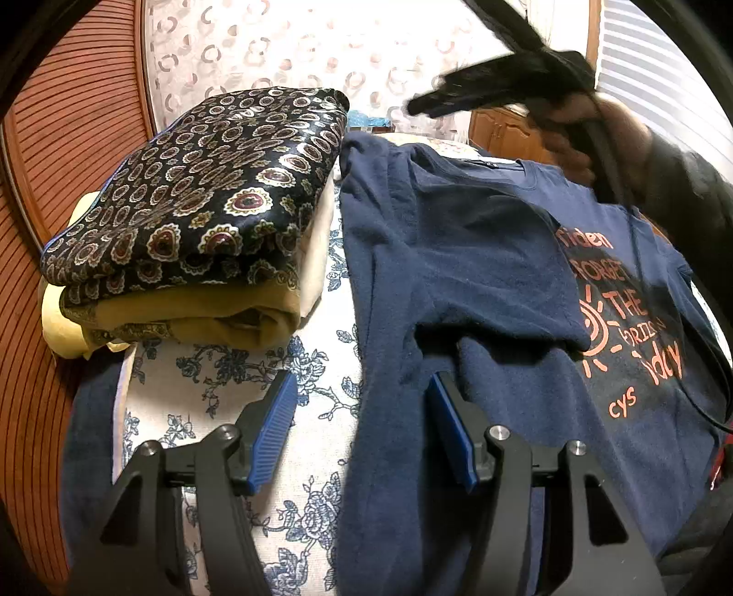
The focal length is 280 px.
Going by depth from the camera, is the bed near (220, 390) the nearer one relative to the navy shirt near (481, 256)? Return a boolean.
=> True
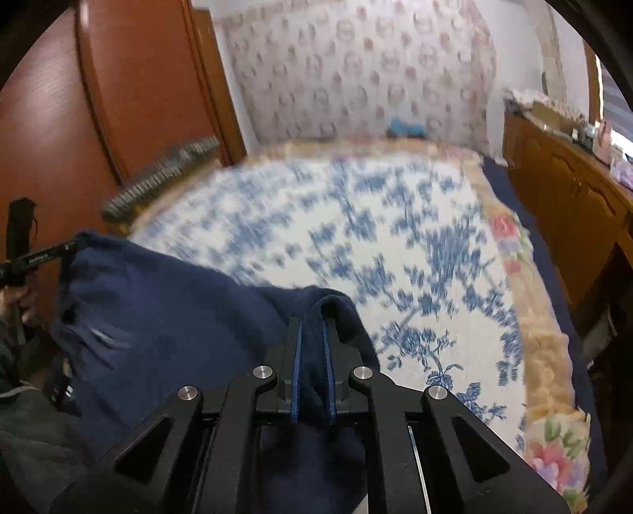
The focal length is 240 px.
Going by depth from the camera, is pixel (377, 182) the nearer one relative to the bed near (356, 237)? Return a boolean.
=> False
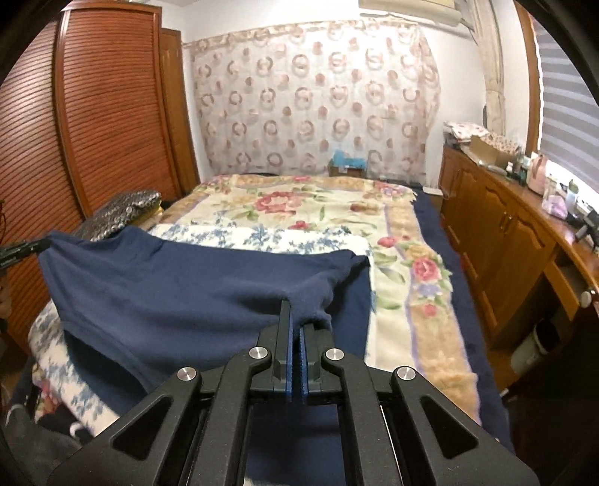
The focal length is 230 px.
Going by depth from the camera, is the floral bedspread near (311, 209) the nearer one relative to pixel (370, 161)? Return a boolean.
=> True
